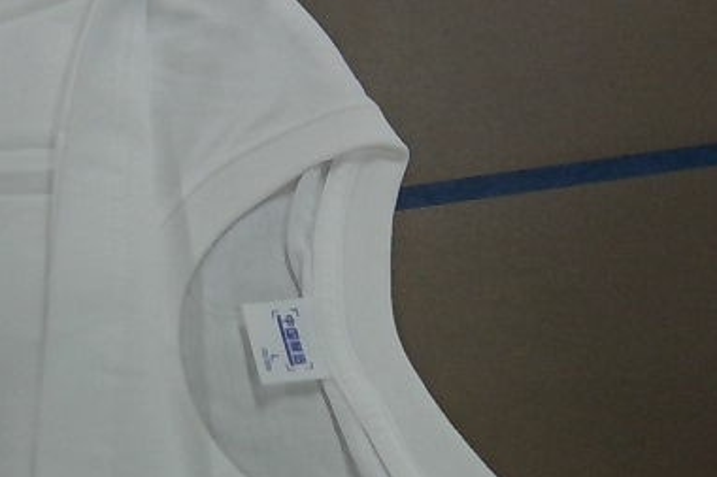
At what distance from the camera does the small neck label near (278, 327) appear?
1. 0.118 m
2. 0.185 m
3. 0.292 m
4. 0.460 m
3. 0.292 m
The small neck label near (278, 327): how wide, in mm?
21 mm
